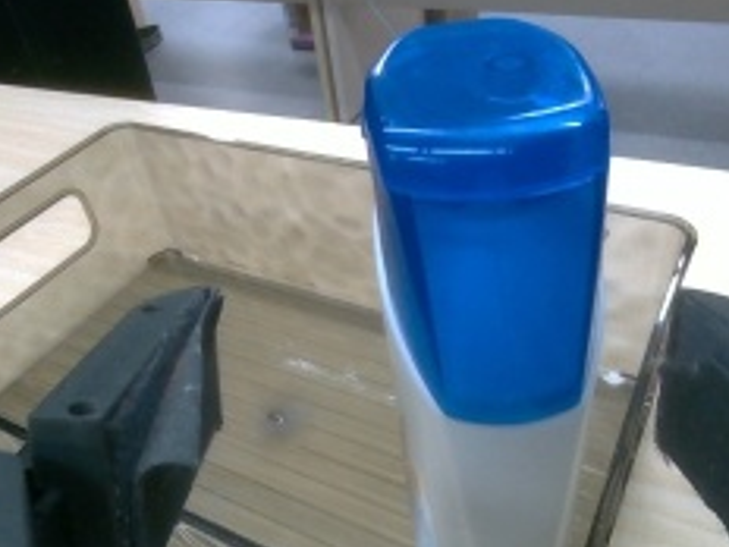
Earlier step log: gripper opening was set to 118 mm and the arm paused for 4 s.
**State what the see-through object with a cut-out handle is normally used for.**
It is normally used for holding and carrying small items.

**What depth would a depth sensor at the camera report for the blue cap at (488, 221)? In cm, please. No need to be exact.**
8

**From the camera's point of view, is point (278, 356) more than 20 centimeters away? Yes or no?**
Yes

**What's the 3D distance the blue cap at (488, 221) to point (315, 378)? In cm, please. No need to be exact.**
22

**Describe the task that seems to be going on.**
A gripper seems to be picking up or placing a container at a clear tray.

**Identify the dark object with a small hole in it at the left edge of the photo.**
It is one of the gripper's fingers.

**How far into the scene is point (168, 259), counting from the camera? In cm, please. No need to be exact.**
37

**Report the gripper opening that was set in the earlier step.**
The gripper opening was set to 118 mm.

